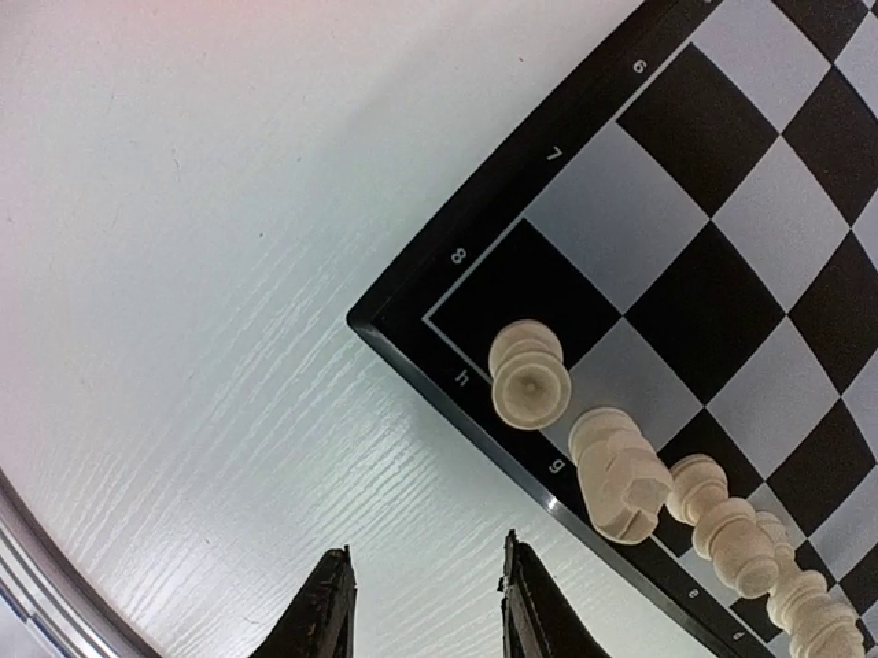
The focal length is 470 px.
Input: In this gripper-camera view, which is closer to the fingertips: the board at (x=714, y=262) or the rook at (x=531, y=374)? Answer in JSON.
Output: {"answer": "rook"}
Input: Looking at the picture, is the board at (x=714, y=262) down or up from the knight at (x=620, y=473)? Just say which. Answer in JSON.
Output: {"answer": "up"}
Input: Which sideways direction should the gripper take to stay clear of the knight at (x=620, y=473)? Answer in JSON.
Output: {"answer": "left"}
